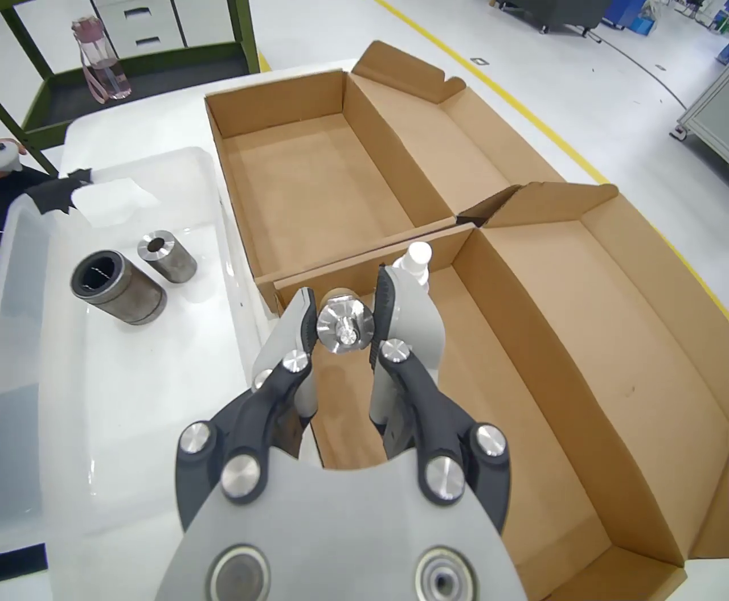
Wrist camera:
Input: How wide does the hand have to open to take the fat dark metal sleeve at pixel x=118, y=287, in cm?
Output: I'd put it at 5.1 cm.
